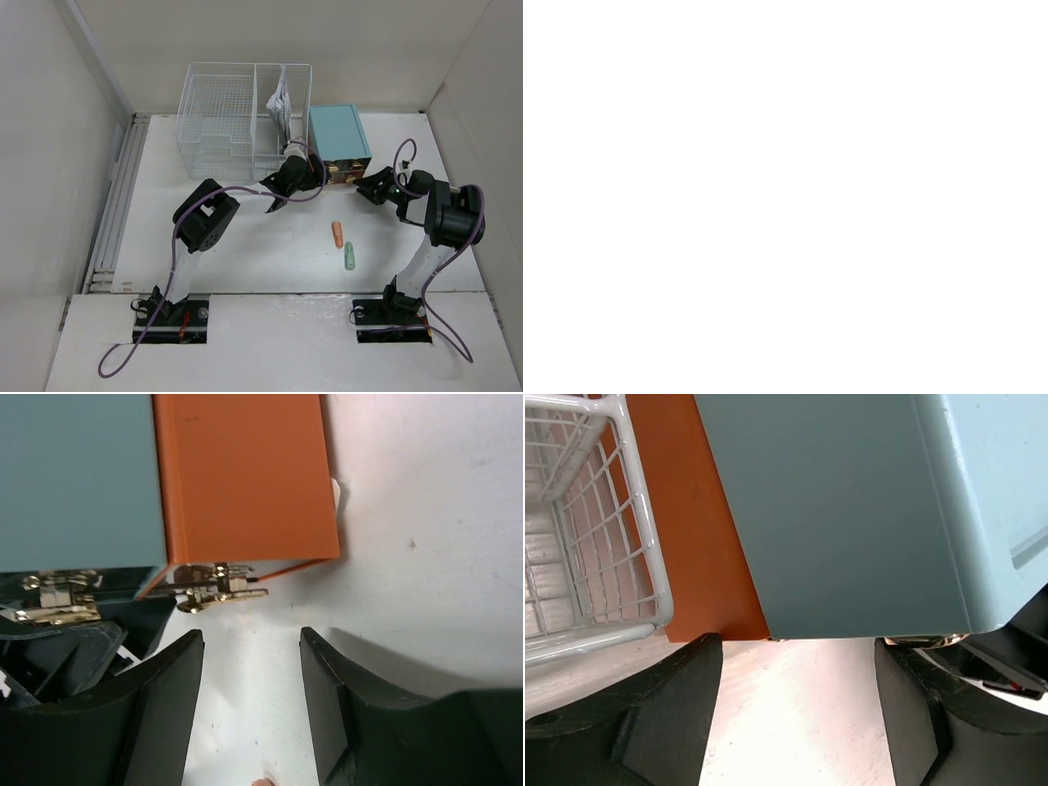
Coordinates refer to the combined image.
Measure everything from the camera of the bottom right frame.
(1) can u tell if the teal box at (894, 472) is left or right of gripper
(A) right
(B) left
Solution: (A)
